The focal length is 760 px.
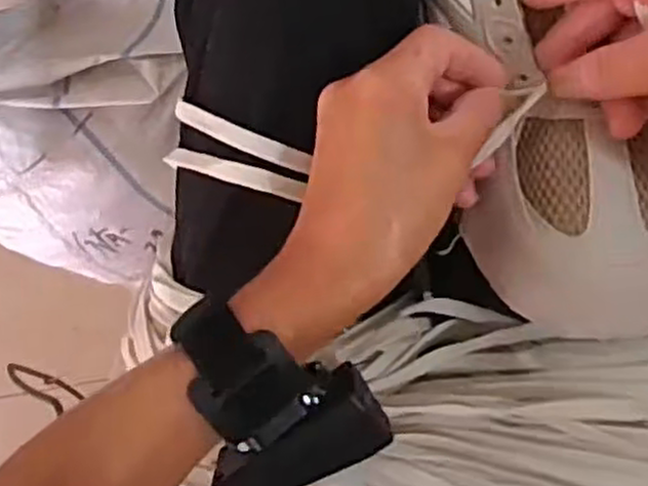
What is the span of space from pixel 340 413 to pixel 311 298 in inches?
2.07

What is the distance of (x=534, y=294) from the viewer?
0.326 metres

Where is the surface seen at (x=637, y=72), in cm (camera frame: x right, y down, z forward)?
(10.6, -6.0, 26.6)

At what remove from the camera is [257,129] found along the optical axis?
311 millimetres

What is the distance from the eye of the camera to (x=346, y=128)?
280 millimetres

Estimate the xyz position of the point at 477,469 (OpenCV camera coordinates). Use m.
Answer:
(0.062, 0.092, 0.340)

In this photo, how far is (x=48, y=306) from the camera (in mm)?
762

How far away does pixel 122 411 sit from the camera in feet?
0.854

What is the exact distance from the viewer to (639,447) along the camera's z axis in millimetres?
336

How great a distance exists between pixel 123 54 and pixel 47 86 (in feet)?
0.222

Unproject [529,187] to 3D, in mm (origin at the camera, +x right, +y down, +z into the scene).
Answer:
(83, -25, 321)

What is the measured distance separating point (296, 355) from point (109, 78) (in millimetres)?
420

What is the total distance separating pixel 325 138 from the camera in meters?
0.289

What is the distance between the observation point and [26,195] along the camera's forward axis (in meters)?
0.617

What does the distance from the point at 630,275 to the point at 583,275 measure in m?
0.017

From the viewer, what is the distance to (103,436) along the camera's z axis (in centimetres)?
25.6
